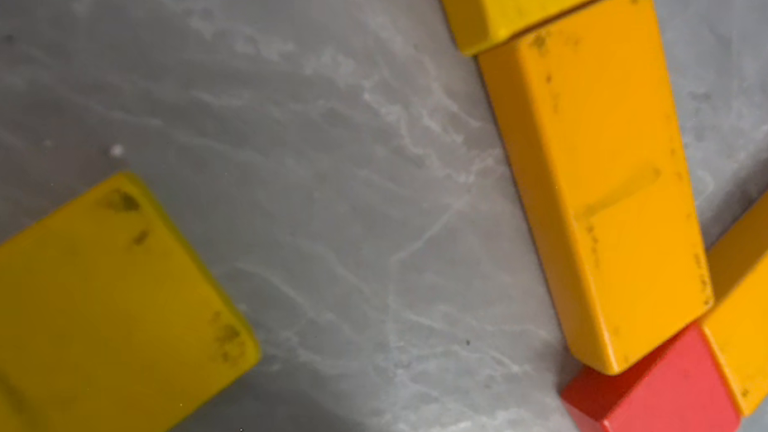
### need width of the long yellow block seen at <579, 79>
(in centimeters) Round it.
3

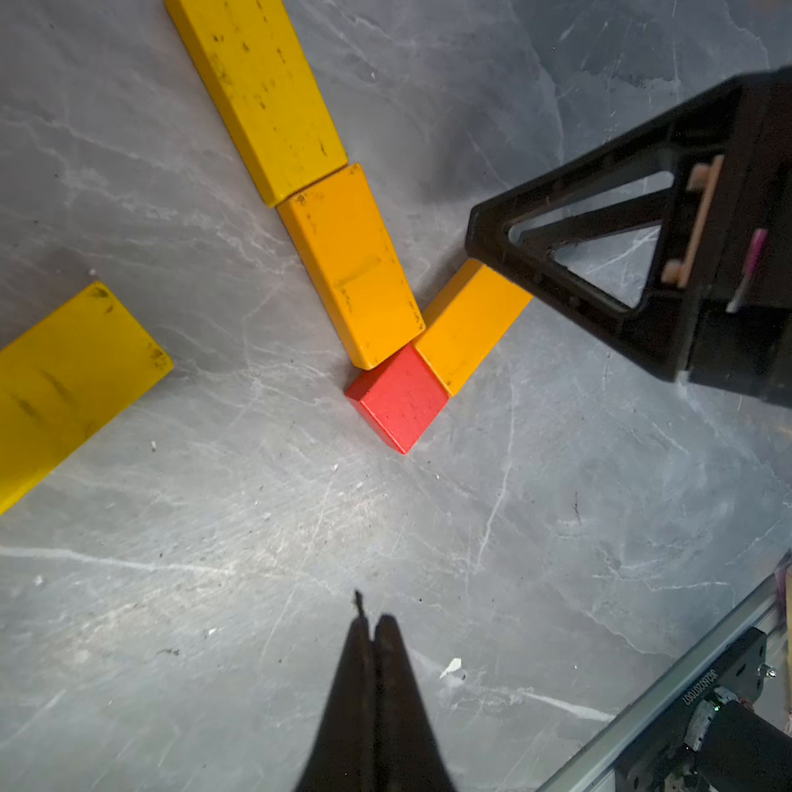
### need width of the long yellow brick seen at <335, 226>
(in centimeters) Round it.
3

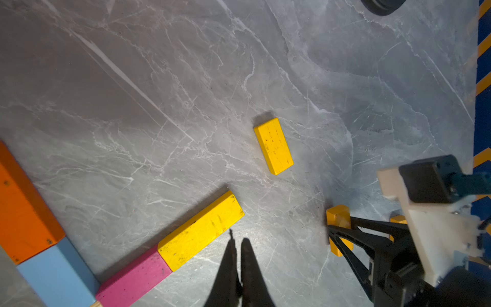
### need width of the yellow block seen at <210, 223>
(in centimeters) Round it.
3

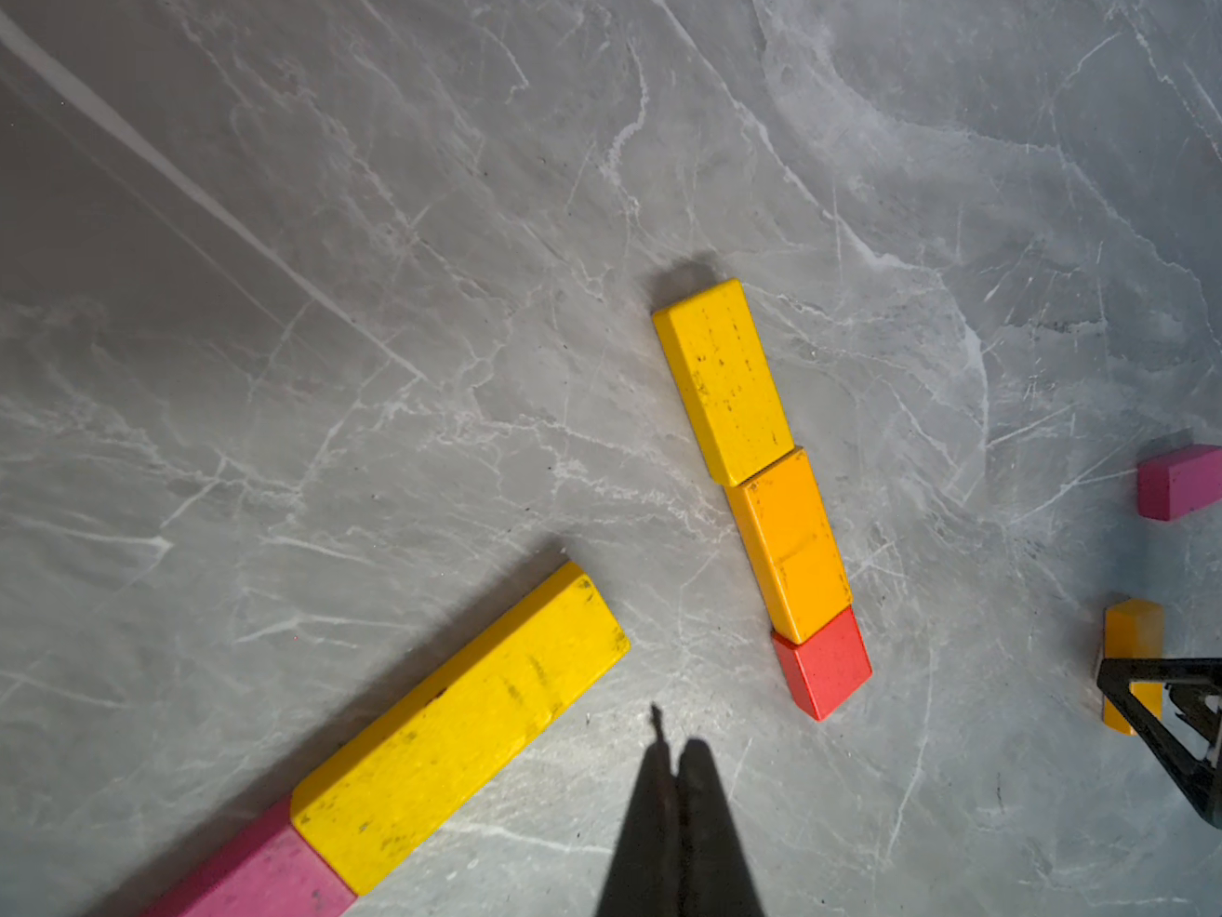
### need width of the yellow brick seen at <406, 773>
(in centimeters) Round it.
3

